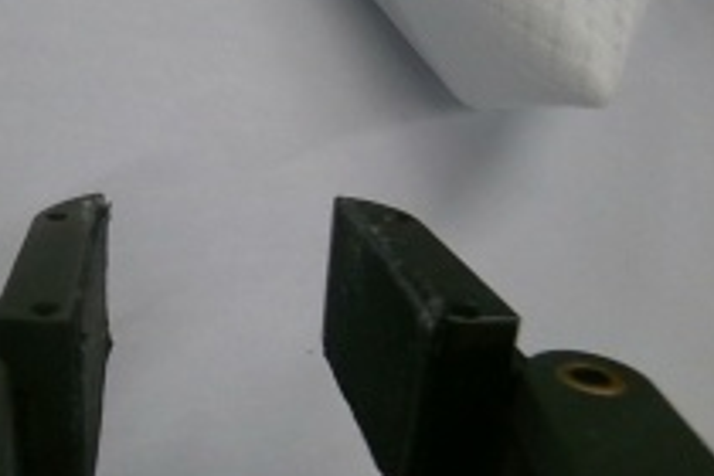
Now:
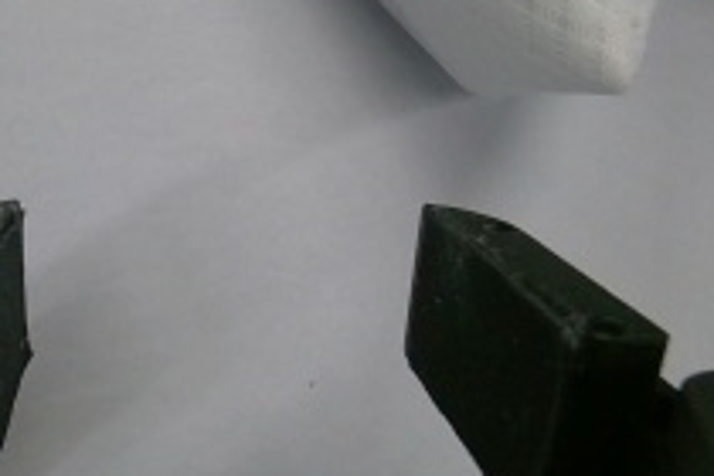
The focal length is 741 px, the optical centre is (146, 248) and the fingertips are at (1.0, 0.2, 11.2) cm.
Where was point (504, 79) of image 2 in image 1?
[500, 94]
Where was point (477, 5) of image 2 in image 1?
[482, 22]
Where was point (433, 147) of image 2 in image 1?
[433, 154]
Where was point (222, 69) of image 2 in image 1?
[239, 66]
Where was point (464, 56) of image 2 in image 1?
[464, 71]
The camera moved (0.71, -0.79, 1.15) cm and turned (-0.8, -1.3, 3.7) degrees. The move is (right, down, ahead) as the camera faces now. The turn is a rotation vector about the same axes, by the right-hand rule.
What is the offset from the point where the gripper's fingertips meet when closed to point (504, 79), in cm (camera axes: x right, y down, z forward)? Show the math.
In image 1: (500, 94)
Lens distortion: small
Corrected for the turn = (500, 94) rotated by (0.8, 1.3, -3.7) degrees = (511, 58)
Parallax in y = 58 − 79 = -21 px
Pixels from centre = 58 − 248 = -190 px
Depth = (focal length × move down − pixels from centre × move ahead) ÷ parallax = (741 × (-0.79) − (-190) × 1.15) ÷ (-21) = (-585.39 − (-218.5)) ÷ (-21) = -366.89 ÷ (-21) = 17.5 cm
Right of the camera = (x − centre x) × depth ÷ focal length = (504 − 146) × 17.5 ÷ 741 = 8.5 cm
Down from the camera = (y − centre y) × depth ÷ focal length = (79 − 248) × 17.5 ÷ 741 = -4.0 cm
Offset = (right, down, depth) − fingertips = (8.5, -4.0, 17.5) − (1.0, 0.2, 11.2) = (7.5, -4.2, 6.3) cm
Between the fingers? no
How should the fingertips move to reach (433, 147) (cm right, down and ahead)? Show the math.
In image 1: (433, 154)
Lens distortion: small
Corrected for the turn = (433, 154) rotated by (0.8, 1.3, -3.7) degrees = (446, 123)
Parallax in y = 123 − 147 = -24 px
Pixels from centre = 123 − 248 = -125 px
Depth = (focal length × move down − pixels from centre × move ahead) ÷ parallax = (741 × (-0.79) − (-125) × 1.15) ÷ (-24) = (-585.39 − (-143.75)) ÷ (-24) = -441.64 ÷ (-24) = 18.4 cm
Right of the camera = (x − centre x) × depth ÷ focal length = (433 − 146) × 18.4 ÷ 741 = 7.1 cm
Down from the camera = (y − centre y) × depth ÷ focal length = (147 − 248) × 18.4 ÷ 741 = -2.5 cm
Offset = (right, down, depth) − fingertips = (7.1, -2.5, 18.4) − (1.0, 0.2, 11.2) = (6.1, -2.7, 7.2) cm
Between the fingers? no
